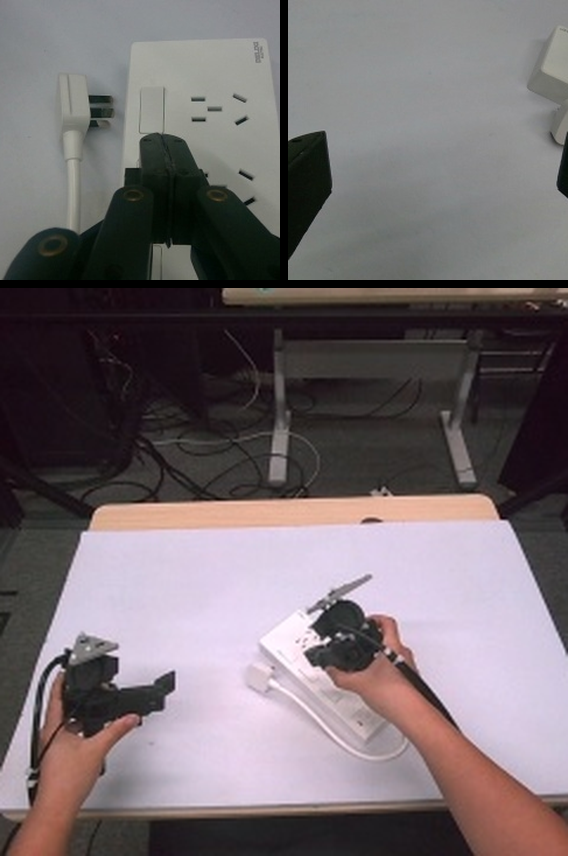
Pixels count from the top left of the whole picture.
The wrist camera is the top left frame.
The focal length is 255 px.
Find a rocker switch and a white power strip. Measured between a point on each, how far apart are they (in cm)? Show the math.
Rocker switch: at (152, 109), depth ≈ 14.4 cm
White power strip: at (217, 117), depth ≈ 13.9 cm
Difference across the image ≈ 3.6 cm
Depth difference = 14.4 - 13.9 = 0.5 cm
Total distance = √(difference across the image² + depth difference²) = √(3.6² + 0.5²) = 3.6 cm
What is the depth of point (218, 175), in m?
0.129
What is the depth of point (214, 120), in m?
0.139
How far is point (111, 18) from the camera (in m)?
0.201
